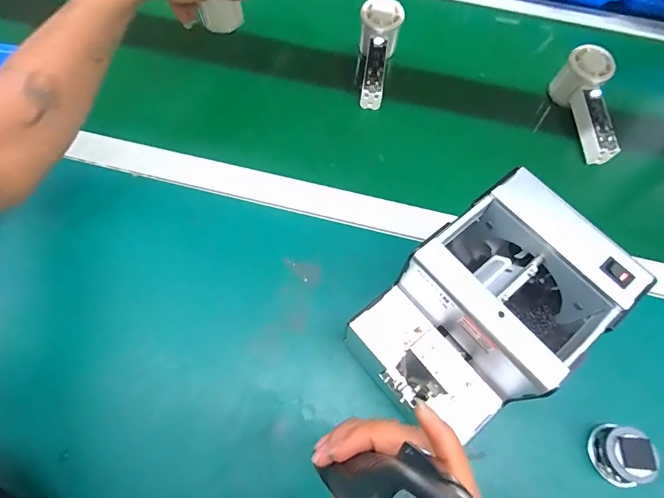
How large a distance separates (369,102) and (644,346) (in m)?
0.452

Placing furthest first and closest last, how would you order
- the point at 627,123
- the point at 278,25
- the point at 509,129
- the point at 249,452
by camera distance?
1. the point at 627,123
2. the point at 278,25
3. the point at 509,129
4. the point at 249,452

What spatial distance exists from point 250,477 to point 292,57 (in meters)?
0.559

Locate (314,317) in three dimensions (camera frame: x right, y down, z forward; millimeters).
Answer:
(-18, 69, 408)

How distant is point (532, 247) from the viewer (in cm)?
31.1

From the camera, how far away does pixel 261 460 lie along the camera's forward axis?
13.71 inches

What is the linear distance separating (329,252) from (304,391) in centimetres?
14.4

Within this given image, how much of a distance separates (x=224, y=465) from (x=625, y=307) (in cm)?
33.7

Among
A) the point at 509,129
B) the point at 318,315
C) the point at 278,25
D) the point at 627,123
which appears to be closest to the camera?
the point at 318,315

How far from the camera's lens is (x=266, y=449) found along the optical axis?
0.353 metres

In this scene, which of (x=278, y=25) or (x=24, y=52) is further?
(x=278, y=25)

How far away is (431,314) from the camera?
332mm

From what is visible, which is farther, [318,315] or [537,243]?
[318,315]

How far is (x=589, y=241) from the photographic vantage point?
29.0 cm

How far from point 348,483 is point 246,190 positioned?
33.1 cm

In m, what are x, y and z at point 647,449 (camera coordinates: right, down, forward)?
(0.273, 0.173, 0.346)

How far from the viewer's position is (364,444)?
0.717ft

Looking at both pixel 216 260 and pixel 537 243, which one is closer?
pixel 537 243

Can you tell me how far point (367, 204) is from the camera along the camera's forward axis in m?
0.469

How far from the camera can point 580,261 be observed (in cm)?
28.8

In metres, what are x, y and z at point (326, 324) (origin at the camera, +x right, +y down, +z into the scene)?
(-0.005, 0.076, 0.401)

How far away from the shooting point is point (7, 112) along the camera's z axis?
34.9 cm

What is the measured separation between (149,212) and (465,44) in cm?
64.1
